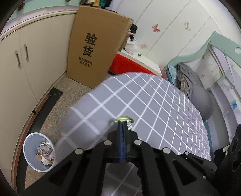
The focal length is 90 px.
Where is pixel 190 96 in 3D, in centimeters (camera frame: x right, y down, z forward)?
(79.6, -4.6, 85.3)

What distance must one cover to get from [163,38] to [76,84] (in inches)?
52.57

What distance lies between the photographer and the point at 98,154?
6.3 cm

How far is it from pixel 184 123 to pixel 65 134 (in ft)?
0.991

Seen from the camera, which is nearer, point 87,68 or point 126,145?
point 126,145

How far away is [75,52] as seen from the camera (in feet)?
2.317

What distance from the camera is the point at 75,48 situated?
67.8cm

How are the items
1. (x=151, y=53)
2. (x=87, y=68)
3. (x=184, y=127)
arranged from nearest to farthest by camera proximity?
(x=184, y=127)
(x=87, y=68)
(x=151, y=53)

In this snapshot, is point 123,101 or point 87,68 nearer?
point 123,101

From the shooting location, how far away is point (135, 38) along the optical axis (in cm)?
111.1

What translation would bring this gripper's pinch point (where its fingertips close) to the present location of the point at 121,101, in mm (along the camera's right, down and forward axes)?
(1, -34, 42)

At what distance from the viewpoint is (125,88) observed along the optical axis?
196mm

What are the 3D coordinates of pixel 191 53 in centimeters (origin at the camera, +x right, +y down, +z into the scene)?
(112.1, -75.0, 102.5)

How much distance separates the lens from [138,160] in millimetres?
66

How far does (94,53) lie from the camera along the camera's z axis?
706 mm

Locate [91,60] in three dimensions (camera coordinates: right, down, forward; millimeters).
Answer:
(-271, -370, 766)

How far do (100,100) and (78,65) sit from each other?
85.9 cm

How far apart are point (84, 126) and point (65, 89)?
3.151 feet

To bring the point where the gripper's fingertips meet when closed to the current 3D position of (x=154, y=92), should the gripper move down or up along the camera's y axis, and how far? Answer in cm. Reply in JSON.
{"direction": "up", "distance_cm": 5.6}

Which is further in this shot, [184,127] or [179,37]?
[179,37]

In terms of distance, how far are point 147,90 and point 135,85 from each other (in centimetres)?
3.6

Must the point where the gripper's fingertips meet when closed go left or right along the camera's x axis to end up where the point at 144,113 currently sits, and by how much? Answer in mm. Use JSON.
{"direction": "right", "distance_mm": 49}

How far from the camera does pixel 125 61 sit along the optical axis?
1.093 metres

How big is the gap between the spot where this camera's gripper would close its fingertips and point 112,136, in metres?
0.040

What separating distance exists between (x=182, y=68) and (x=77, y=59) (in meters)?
1.364

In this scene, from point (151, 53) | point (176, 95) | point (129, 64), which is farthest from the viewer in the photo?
point (151, 53)

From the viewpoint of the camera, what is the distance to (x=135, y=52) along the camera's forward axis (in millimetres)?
1218
